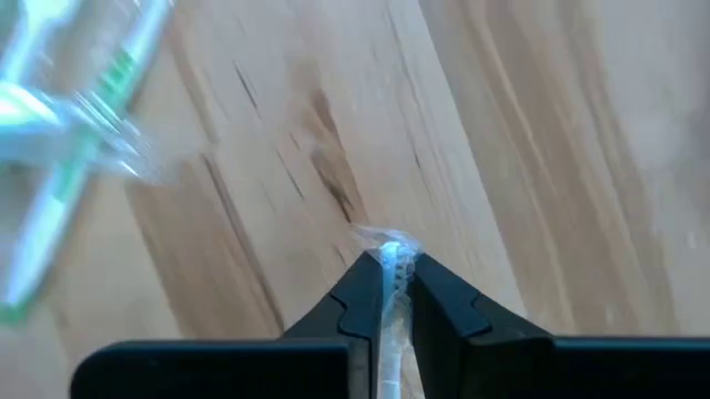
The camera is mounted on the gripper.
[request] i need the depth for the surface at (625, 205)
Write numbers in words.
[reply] thirteen centimetres
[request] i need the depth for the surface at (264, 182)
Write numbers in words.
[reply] thirteen centimetres
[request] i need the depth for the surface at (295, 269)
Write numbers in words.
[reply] fourteen centimetres
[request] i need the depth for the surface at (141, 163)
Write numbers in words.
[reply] fourteen centimetres
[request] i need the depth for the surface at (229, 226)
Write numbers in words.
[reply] fourteen centimetres
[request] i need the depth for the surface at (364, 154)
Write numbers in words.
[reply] thirteen centimetres
